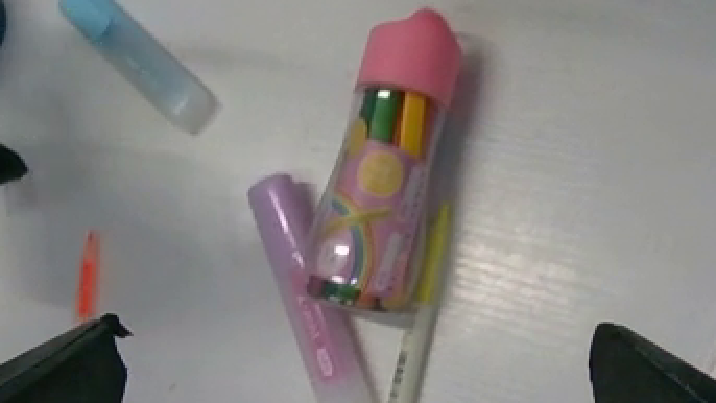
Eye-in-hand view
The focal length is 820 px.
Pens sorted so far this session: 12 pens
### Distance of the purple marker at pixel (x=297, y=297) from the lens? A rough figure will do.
0.37 m.

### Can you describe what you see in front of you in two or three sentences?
A clear tube of colored pencils with a pink cap lies on a pale, slightly shiny surface, next to a purple marker and a slim pen with a yellow end. A light blue marker-like item is at the upper left, and a small orange-red object is at the left. Dark gripper fingers show at the lower corners.

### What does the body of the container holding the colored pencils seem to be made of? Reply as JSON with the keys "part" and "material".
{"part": "container body", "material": "clear plastic"}

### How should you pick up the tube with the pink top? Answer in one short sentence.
Grip it gently across the middle of its body, not by the cap, which might come off.

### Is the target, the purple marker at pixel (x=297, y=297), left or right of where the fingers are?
Left.

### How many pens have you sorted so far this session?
12 pens

